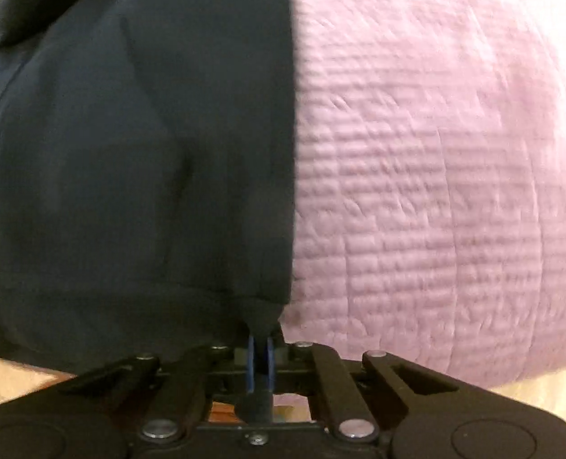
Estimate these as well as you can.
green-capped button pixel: not in view
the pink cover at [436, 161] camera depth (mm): 193
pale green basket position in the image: no pale green basket in view
